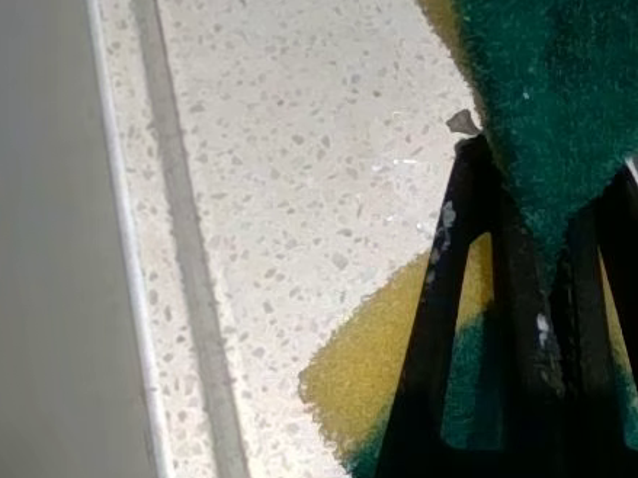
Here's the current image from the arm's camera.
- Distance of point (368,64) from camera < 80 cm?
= Yes
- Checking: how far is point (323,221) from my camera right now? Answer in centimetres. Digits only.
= 35.2
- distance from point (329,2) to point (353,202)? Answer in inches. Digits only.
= 3.6
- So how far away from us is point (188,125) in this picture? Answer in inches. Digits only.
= 14.7
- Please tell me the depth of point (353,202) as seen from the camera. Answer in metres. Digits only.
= 0.354
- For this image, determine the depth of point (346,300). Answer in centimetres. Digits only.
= 33.5
